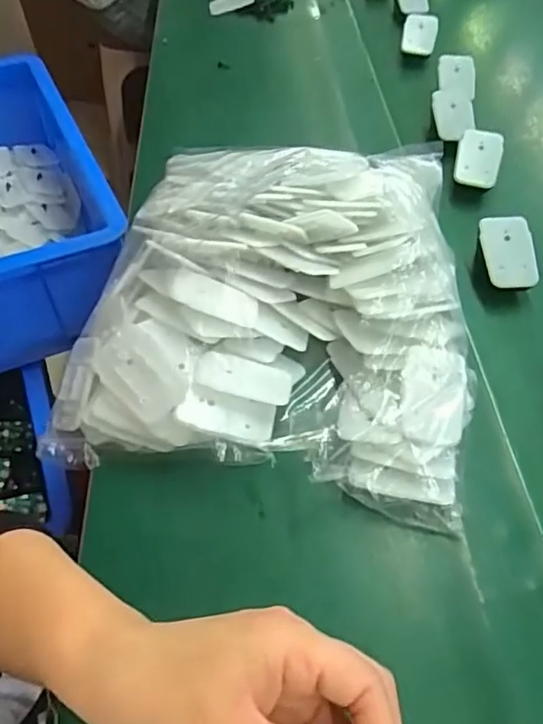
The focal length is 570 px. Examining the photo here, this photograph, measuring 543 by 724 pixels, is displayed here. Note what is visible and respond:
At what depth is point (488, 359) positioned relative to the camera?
0.45 meters

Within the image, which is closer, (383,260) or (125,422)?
(125,422)

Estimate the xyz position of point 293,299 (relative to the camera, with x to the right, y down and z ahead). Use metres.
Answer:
(0.018, -0.051, 0.465)

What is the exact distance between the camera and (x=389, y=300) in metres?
0.41

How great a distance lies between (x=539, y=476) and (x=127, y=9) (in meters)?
1.21

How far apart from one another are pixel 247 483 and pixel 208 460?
30 millimetres

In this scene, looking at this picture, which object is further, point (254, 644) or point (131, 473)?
point (131, 473)

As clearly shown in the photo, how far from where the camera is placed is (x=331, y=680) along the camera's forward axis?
0.713 feet

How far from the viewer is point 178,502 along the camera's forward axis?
1.272 feet

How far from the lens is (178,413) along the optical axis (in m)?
0.39

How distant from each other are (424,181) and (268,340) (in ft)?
0.65

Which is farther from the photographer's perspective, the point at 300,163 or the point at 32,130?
the point at 32,130

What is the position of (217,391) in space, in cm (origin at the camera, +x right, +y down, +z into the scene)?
(-3.8, 2.0, 39.7)

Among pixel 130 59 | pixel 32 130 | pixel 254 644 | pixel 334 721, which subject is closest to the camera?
pixel 254 644

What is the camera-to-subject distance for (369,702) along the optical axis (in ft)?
0.71

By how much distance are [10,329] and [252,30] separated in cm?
56.9

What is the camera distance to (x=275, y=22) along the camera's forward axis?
0.79 metres

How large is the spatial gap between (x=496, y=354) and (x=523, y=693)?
23.9cm

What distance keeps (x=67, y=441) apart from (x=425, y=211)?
1.069ft

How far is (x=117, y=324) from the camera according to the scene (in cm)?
41.0

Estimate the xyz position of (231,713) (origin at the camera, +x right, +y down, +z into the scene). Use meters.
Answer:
(-0.014, 0.124, 0.206)

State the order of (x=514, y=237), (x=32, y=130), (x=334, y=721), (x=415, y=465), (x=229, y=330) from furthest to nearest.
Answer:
1. (x=32, y=130)
2. (x=514, y=237)
3. (x=229, y=330)
4. (x=415, y=465)
5. (x=334, y=721)

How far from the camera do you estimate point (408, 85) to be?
2.436ft
